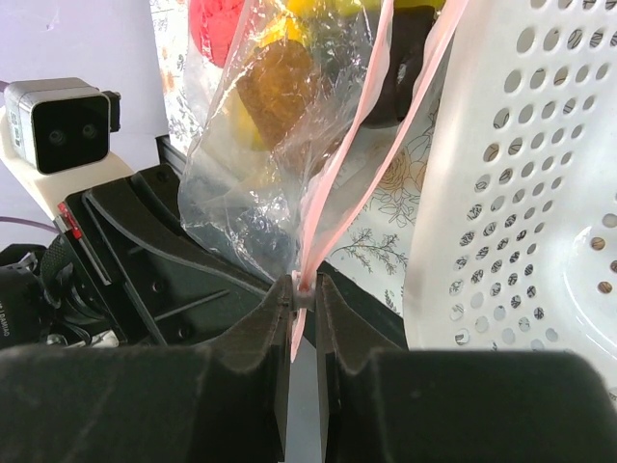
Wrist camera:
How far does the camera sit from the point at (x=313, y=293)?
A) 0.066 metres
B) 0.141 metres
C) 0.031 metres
B)
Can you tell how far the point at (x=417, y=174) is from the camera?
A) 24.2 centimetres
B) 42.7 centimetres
A)
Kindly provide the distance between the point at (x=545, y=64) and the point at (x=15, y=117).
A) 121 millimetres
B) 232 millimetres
B)
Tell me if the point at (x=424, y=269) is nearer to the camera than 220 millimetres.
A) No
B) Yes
B)
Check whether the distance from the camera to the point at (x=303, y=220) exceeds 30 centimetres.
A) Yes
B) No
B)
